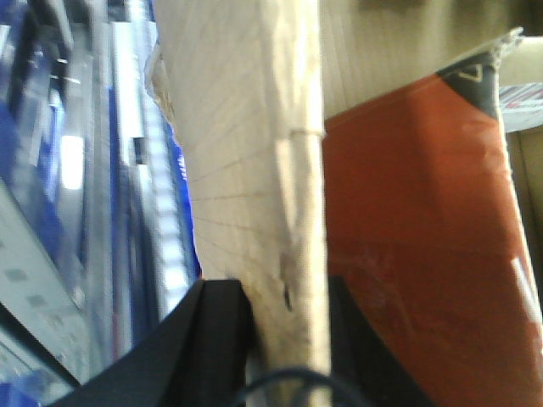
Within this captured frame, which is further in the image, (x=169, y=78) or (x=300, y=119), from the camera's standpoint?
(x=169, y=78)

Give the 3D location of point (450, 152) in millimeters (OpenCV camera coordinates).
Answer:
(65, -12, 146)

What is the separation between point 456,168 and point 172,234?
38.5cm

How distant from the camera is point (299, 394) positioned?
0.073m

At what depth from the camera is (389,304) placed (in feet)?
0.678

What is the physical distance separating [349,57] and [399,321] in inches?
7.08

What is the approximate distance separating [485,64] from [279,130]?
93mm

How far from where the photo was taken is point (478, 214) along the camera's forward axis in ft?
0.455

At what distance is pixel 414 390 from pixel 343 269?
175 mm

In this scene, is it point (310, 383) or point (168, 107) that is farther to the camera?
point (168, 107)

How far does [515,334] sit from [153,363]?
126mm

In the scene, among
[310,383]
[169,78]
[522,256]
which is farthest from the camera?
[169,78]

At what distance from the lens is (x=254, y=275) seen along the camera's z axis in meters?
0.093

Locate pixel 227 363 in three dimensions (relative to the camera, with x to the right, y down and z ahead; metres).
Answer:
(-0.006, 0.032, 0.075)

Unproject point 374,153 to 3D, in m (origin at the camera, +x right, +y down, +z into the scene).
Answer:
(0.052, -0.015, 0.193)

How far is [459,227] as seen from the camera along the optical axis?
0.486 ft

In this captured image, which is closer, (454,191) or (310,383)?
(310,383)

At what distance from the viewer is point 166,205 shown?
0.508 m

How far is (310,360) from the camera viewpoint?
0.071 meters

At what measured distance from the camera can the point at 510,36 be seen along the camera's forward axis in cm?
13.9

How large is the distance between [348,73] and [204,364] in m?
0.253

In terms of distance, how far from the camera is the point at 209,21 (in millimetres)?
106

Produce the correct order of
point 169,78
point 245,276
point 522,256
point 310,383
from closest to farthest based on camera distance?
point 310,383
point 245,276
point 522,256
point 169,78
